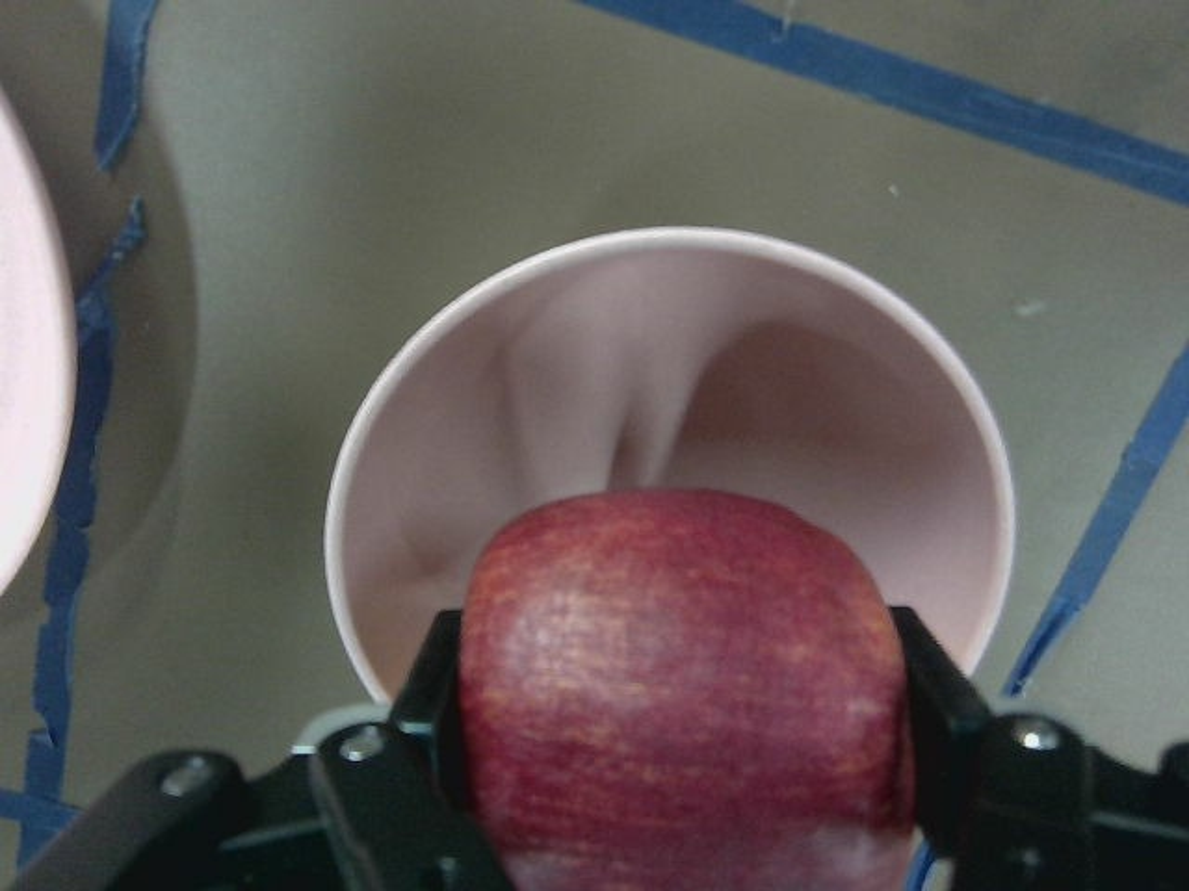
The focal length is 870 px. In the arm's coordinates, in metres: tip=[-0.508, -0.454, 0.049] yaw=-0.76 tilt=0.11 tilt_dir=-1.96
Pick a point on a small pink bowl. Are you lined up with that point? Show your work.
Small pink bowl: pixel (558, 372)
Going straight down, the gripper lands at: (672, 653)
Error right in the image ≈ -0.022 m
Error up in the image ≈ 0.042 m
Image right, in the arm's axes = (cos(yaw), sin(yaw)) = (cos(-0.76), sin(-0.76)) = (0.725, -0.689)
Image up, in the arm's axes = (-sin(yaw), cos(yaw)) = (0.689, 0.725)
Move = error right × image right + error up × image up = -0.022 × (0.725, -0.689) + 0.042 × (0.689, 0.725) = (0.013, 0.046) m
Target = tip + move = (-0.508, -0.454) + (0.013, 0.046) = (-0.495, -0.408) m
Length of the move = √(0.013² + 0.046²) = 0.048 m
Lined up (within 0.02 m)? 0.048 ≥ 0.02, so no
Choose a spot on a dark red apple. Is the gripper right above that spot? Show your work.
Dark red apple: pixel (677, 687)
Going straight down, the gripper lands at: (672, 653)
Error right in the image ≈ -0.003 m
Error up in the image ≈ 0.018 m, ignoring height (the point only appears below the landing spot because of the viewpoint)
Image right, in the arm's axes = (cos(yaw), sin(yaw)) = (cos(-0.76), sin(-0.76)) = (0.725, -0.689)
Image up, in the arm's axes = (-sin(yaw), cos(yaw)) = (0.689, 0.725)
Move = error right × image right + error up × image up = -0.003 × (0.725, -0.689) + 0.018 × (0.689, 0.725) = (0.010, 0.015) m
Target = tip + move = (-0.508, -0.454) + (0.010, 0.015) = (-0.498, -0.439) m
Length of the move = √(0.010² + 0.015²) = 0.018 m
Lined up (within 0.02 m)? 0.018 < 0.02, so yes
